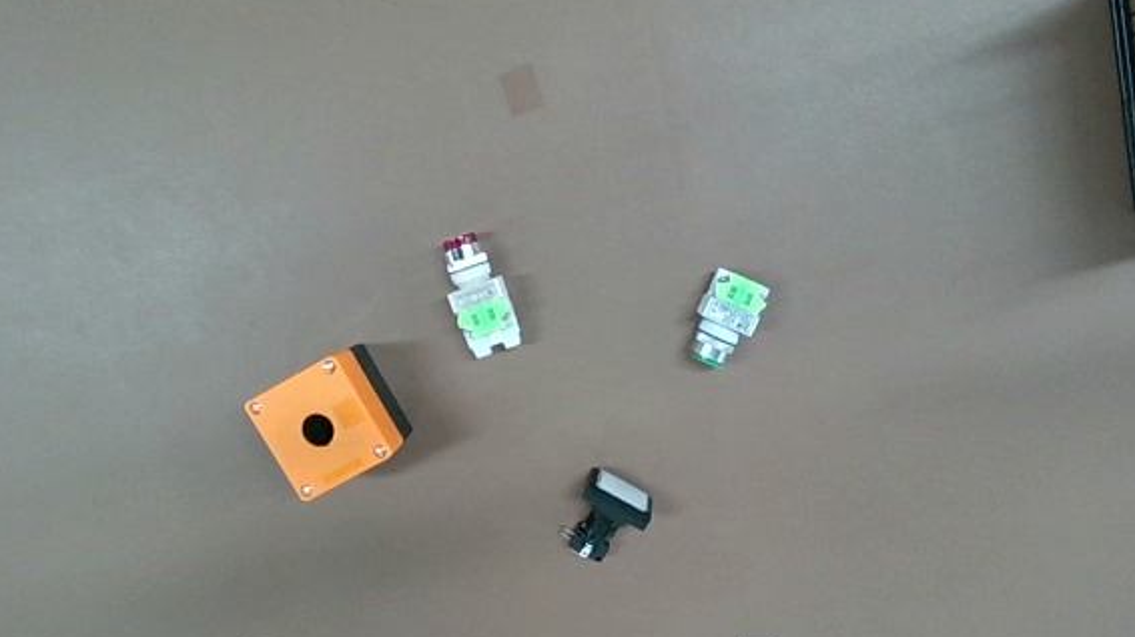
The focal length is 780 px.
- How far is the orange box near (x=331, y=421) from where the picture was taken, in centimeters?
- 50.3 cm
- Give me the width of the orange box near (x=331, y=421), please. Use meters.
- 0.087 m
